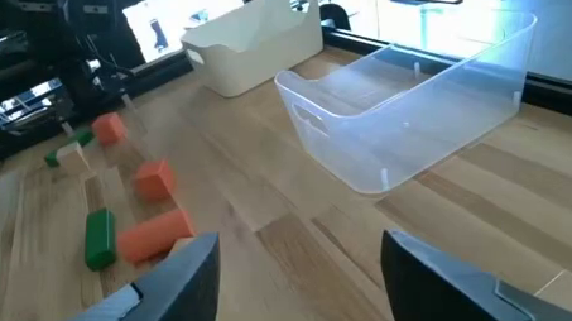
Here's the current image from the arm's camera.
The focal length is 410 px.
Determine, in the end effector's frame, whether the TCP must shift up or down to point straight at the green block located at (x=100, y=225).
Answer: It's down.
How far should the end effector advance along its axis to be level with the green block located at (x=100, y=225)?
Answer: Looks like 0.256 m.
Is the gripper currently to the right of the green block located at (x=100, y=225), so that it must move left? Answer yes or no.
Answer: yes
